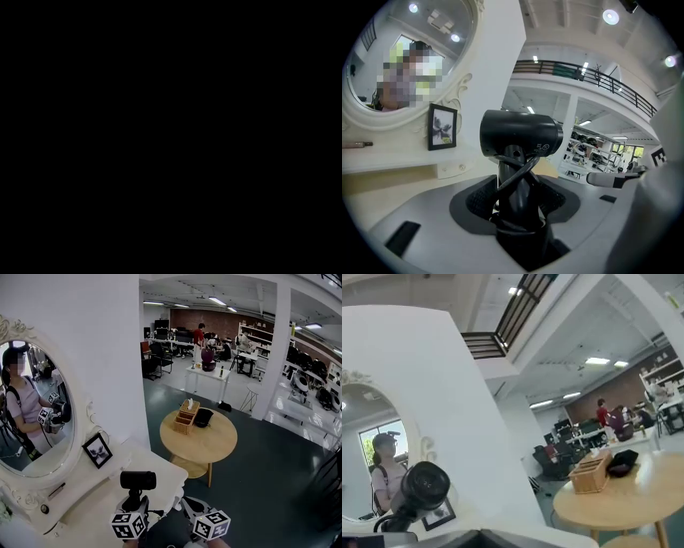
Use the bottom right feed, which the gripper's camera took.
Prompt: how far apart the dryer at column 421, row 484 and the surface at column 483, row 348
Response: 325.6 centimeters

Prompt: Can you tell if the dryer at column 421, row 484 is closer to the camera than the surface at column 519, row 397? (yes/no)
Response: yes

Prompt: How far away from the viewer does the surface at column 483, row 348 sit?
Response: 306.4 centimeters

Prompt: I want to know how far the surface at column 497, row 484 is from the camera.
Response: 60.0 centimeters

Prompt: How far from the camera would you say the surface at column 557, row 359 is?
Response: 370.0 centimeters

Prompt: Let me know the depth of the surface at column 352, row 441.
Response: 39.2 centimeters

